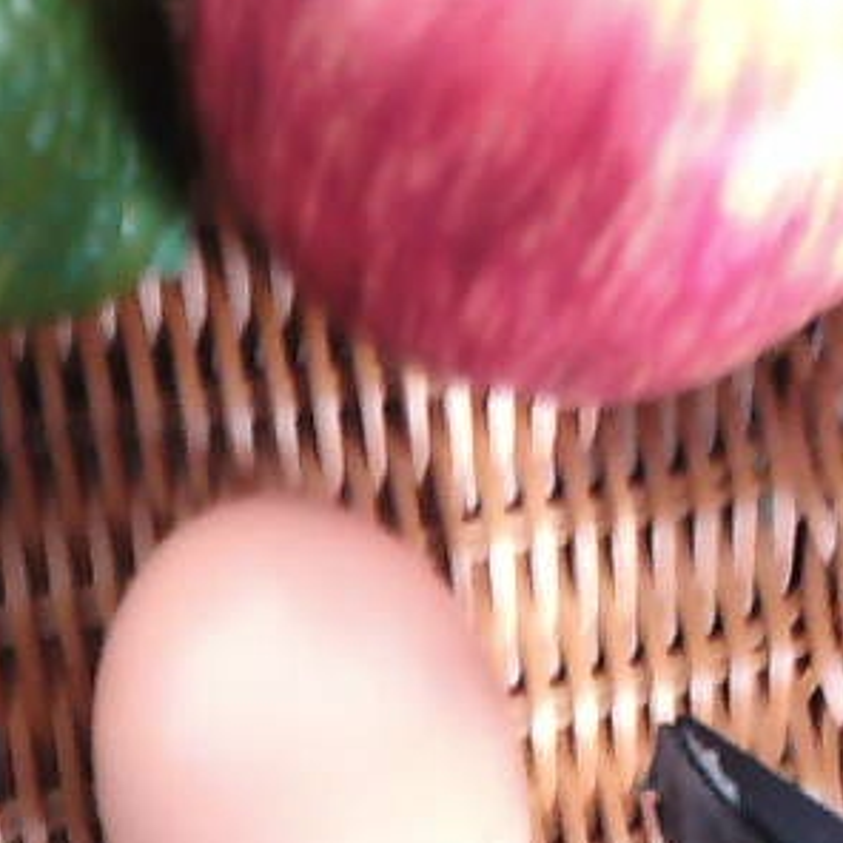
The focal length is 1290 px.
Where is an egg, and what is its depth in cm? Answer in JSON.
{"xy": [314, 815], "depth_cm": 11.7}
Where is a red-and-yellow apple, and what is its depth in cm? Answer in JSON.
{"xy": [593, 66], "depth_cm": 8.1}
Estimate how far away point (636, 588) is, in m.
0.160
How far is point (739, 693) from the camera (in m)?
0.161
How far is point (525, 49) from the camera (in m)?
0.081
